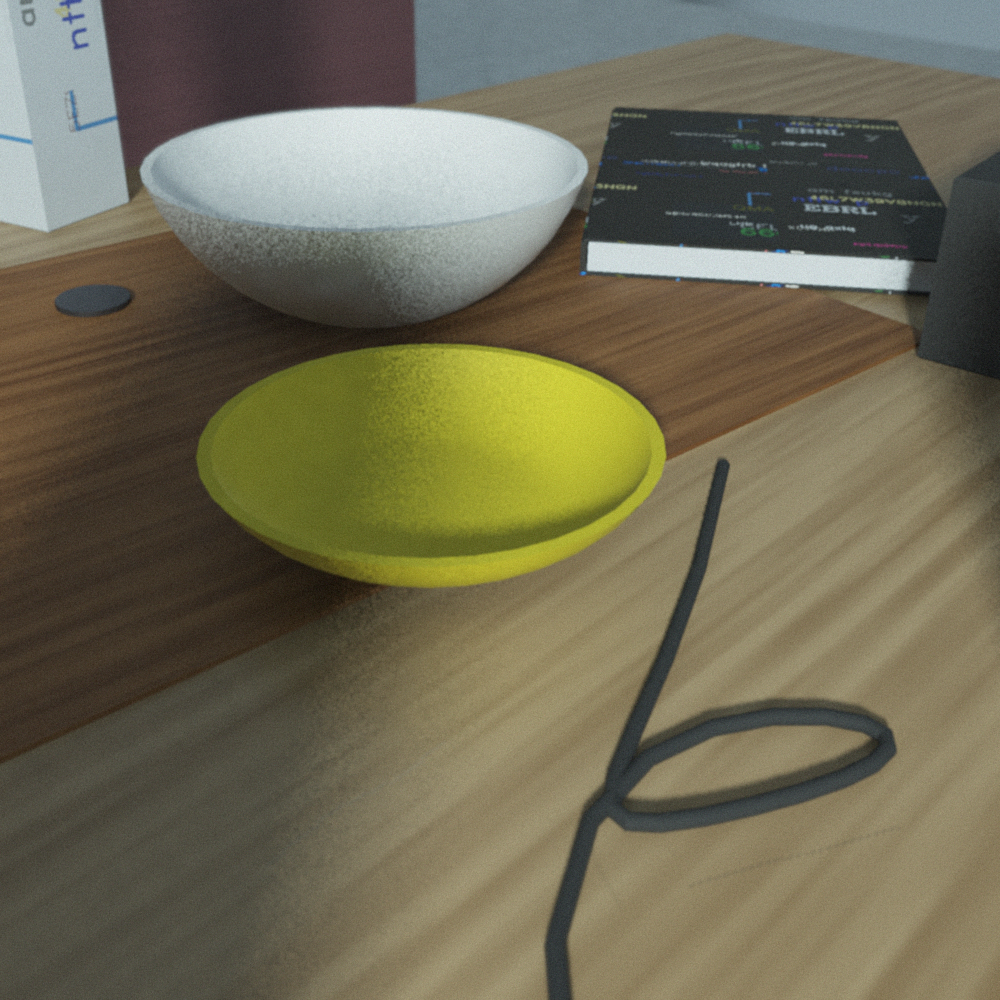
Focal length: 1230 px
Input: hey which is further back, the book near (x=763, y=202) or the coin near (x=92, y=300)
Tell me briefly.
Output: The more distant is the book.
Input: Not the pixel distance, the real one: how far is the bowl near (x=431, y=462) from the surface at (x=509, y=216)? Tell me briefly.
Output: 81 mm or so.
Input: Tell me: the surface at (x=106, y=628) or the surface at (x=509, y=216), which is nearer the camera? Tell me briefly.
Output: I'd say the surface at (x=106, y=628).
